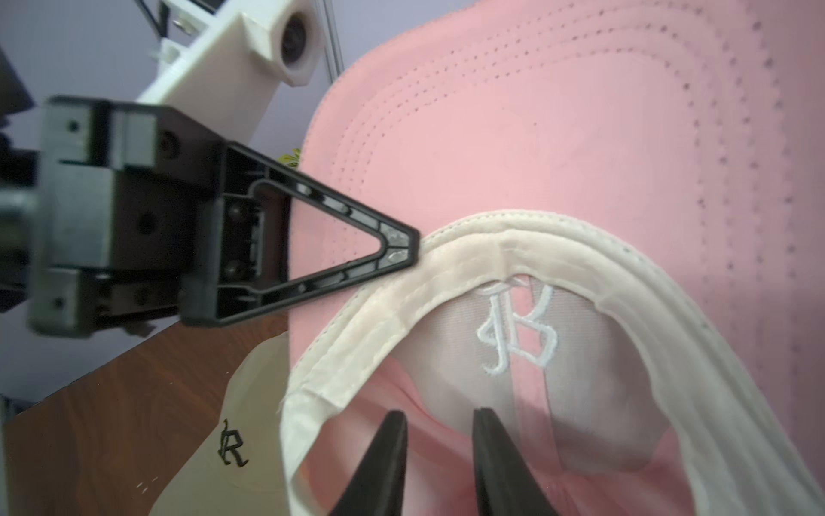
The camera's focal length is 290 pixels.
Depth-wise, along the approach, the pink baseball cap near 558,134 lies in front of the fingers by 5 cm.
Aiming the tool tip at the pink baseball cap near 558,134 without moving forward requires 5 cm to the right and 8 cm up.
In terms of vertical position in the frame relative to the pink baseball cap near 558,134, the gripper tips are further down.
